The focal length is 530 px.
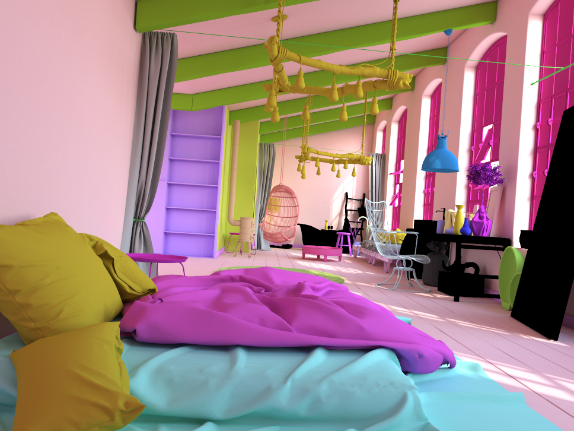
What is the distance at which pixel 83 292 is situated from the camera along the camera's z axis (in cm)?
249

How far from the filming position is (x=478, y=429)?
7.70ft

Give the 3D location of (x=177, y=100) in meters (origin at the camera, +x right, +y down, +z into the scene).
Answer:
(-1.93, -2.03, 9.26)

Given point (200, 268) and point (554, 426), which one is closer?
point (554, 426)

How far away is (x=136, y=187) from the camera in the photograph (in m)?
5.45

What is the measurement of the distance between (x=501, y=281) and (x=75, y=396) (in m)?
5.51

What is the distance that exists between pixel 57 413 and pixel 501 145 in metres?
6.52

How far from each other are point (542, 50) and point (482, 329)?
3760 millimetres

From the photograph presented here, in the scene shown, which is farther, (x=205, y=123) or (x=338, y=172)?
(x=338, y=172)

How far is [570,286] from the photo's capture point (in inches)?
174

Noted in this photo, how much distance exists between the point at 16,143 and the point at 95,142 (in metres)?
1.35

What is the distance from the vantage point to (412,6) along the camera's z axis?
22.9 ft

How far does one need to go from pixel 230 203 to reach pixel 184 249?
4.47ft

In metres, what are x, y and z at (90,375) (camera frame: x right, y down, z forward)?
(-0.73, 0.59, 1.94)

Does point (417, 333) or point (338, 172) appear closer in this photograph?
point (417, 333)

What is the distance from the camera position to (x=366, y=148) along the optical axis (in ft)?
51.5

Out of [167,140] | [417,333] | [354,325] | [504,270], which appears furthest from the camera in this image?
[167,140]

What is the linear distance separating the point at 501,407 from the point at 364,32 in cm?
587

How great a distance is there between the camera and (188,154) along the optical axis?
405 inches

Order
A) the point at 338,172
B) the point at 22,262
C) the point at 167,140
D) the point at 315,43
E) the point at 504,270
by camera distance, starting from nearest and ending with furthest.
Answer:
the point at 22,262 < the point at 504,270 < the point at 315,43 < the point at 167,140 < the point at 338,172

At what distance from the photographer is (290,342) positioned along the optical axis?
2.55 m

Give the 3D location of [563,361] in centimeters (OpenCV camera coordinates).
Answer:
(196, 104, 373)

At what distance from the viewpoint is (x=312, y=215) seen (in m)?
15.6
